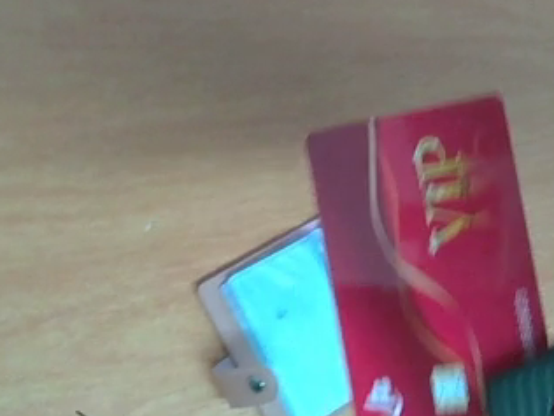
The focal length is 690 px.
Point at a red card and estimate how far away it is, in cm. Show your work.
Position in the image: (423, 218)
Edges: (333, 286), (530, 250)
Apparent size = √((530 − 333)² + (286 − 250)²) = 200 px
Physical size ≈ 5.3 cm
Distance from the camera = focal length × physical size / apparent size = 690 × 5.3 / 200 = 18.3 cm
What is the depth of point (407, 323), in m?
0.184
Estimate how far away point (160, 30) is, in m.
0.388
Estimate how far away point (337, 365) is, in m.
0.391
